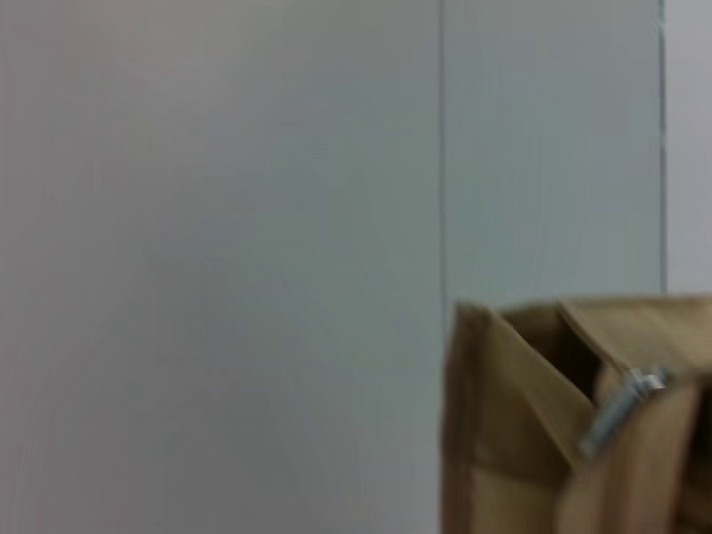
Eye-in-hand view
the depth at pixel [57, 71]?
Roughly 0.389 meters
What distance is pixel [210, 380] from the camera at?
Roughly 0.457 meters
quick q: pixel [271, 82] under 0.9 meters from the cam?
Yep
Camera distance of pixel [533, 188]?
Roughly 0.686 meters
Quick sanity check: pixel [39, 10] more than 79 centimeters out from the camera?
Nope
